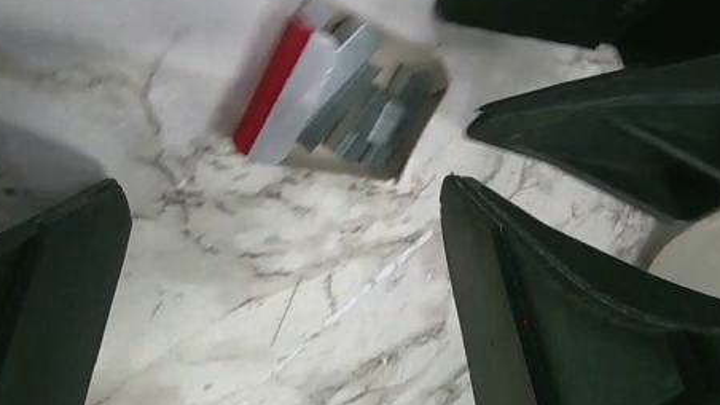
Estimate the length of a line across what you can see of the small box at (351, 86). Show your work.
Real span ≈ 4.8 cm
Edge pixels: (312, 169), (380, 28)
Span in pixels = √((380 - 312)² + (169 - 28)²) = 157 px
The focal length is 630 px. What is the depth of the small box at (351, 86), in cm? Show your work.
Depth = focal length · real span / span in pixels = 630 · 4.8 / 157 = 19.3 cm
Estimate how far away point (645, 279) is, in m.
0.085
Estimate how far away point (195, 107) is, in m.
0.157
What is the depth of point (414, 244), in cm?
27.2
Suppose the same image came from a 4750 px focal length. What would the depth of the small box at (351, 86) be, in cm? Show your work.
Depth = focal length · real span / span in pixels = 4750 · 4.8 / 157 = 145.2 cm
